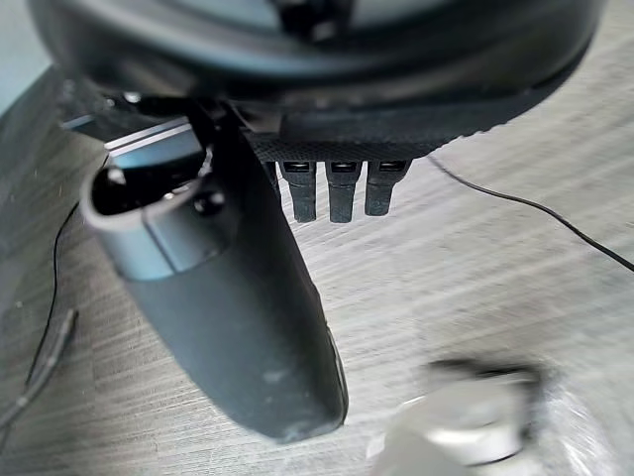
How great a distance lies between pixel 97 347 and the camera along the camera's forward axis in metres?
0.945

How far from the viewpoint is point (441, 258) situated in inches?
23.03

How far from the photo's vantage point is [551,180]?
0.536 metres

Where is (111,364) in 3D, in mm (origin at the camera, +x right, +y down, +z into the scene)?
(-630, 370, 905)

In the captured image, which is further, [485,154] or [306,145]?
[485,154]

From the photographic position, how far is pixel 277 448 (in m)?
0.650

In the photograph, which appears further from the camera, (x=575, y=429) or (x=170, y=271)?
(x=575, y=429)

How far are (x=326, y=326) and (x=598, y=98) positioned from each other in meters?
0.732

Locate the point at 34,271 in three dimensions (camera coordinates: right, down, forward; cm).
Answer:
(-111.8, 11.5, 116.5)

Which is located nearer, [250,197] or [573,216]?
[250,197]

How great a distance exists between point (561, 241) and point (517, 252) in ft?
0.224

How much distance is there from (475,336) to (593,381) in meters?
0.173

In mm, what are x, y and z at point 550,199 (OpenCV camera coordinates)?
(410, -75, 531)

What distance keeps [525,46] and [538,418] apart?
24.39 inches

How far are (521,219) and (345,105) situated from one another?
1.998ft

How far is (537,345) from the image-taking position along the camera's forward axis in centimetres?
49.6

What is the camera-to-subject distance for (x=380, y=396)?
1.910 ft

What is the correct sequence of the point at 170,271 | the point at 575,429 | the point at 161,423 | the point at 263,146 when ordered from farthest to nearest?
1. the point at 161,423
2. the point at 575,429
3. the point at 263,146
4. the point at 170,271

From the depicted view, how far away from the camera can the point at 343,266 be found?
2.179 feet

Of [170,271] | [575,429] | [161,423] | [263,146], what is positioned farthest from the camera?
[161,423]

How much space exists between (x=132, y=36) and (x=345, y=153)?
0.057 metres

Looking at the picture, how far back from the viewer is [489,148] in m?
0.588

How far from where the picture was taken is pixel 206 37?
4.0cm
